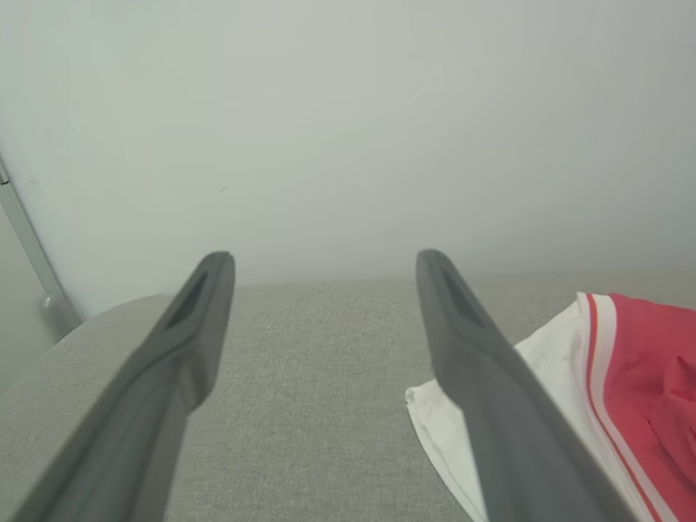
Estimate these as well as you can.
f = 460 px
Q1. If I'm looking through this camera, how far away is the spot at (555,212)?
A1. 0.566 m

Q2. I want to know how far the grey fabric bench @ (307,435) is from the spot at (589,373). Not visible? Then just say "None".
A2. 0.164 m

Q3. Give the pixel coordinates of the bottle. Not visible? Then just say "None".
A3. None

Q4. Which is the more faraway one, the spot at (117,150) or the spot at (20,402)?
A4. the spot at (117,150)

